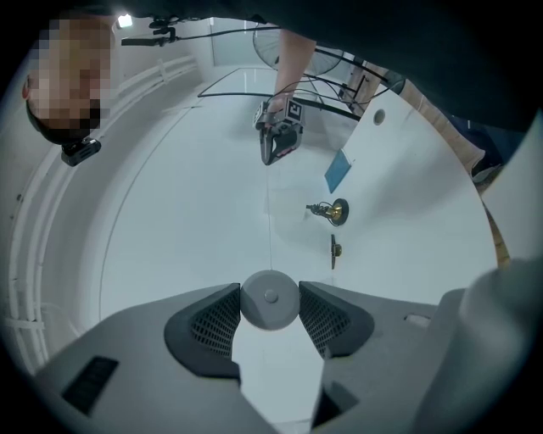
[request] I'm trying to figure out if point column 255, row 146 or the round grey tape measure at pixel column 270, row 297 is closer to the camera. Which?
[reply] The round grey tape measure at pixel column 270, row 297
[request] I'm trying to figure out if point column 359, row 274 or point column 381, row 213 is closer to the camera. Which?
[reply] Point column 381, row 213
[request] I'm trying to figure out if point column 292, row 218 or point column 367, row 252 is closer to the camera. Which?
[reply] Point column 367, row 252
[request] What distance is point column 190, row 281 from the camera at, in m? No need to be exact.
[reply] Approximately 0.50 m
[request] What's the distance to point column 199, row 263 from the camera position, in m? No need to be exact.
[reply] Approximately 0.54 m
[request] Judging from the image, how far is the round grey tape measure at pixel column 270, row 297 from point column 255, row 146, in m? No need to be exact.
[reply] Approximately 0.97 m
